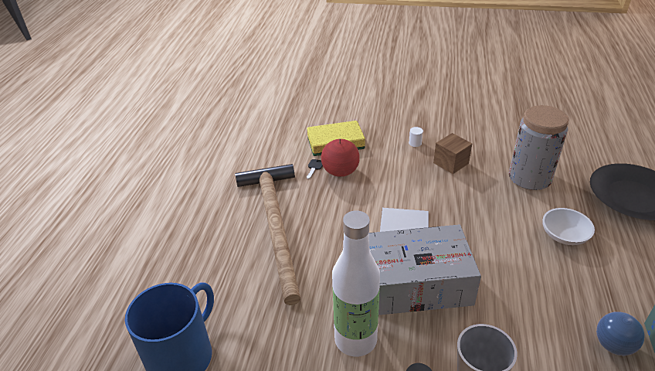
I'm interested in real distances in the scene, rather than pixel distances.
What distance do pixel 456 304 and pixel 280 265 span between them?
27.2 centimetres

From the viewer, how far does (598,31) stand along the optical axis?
1490 mm

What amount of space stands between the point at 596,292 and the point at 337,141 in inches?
19.63

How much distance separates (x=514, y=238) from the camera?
0.906 metres

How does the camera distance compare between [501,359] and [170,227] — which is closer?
[501,359]

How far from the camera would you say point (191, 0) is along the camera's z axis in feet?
5.757

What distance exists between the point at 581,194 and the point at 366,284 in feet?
1.762

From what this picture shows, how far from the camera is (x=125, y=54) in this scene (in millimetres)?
1473

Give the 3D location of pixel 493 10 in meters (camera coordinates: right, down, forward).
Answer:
(0.495, -0.521, 1.619)

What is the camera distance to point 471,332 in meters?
0.680

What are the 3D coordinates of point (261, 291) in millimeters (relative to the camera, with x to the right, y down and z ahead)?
(-102, 163, 837)

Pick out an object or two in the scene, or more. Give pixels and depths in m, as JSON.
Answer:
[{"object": "mug", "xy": [167, 319], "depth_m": 0.762}, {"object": "jar", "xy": [538, 147], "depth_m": 0.931}]

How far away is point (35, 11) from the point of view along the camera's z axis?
1726 millimetres

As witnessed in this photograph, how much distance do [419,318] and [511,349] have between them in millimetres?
161

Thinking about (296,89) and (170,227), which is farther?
(296,89)

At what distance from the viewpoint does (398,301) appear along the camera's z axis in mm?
780

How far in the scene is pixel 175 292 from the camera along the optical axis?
2.392 feet

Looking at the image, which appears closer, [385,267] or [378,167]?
[385,267]
